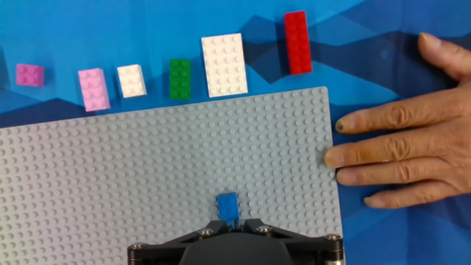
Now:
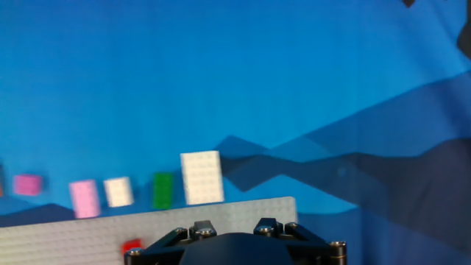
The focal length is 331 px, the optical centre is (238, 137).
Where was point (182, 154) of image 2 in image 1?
[202, 38]
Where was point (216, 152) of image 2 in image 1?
[240, 35]
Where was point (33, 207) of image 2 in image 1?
[36, 103]
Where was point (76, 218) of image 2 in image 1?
[84, 113]
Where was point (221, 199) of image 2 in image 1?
[246, 91]
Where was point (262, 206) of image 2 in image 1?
[291, 98]
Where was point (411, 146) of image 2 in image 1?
[459, 26]
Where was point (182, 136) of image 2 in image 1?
[201, 17]
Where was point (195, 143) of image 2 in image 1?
[215, 26]
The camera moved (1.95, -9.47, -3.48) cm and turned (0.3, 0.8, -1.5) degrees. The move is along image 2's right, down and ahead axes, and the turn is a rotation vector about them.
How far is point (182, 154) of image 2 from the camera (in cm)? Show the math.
Same point in image 1: (202, 38)
Lens distortion: small
Corrected for the turn = (202, 38) rotated by (-0.3, -0.8, 1.5) degrees = (200, 39)
Shift in y = 39 − 154 = -115 px
Pixels from centre = 39 − 137 = -98 px
Depth = (focal length × move down − pixels from centre × move ahead) / shift = (331 × (-9.47) − (-98) × (-3.48)) / (-115) = (-3134.57 − 341.04) / (-115) = -3475.61 / (-115) = 30.2 cm
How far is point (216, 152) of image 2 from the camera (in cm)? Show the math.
Same point in image 1: (240, 35)
Lens distortion: small
Corrected for the turn = (240, 35) rotated by (-0.3, -0.8, 1.5) degrees = (238, 37)
Shift in y = 37 − 152 = -115 px
Pixels from centre = 37 − 137 = -100 px
Depth = (focal length × move down − pixels from centre × move ahead) / shift = (331 × (-9.47) − (-100) × (-3.48)) / (-115) = (-3134.57 − 348) / (-115) = -3482.57 / (-115) = 30.3 cm
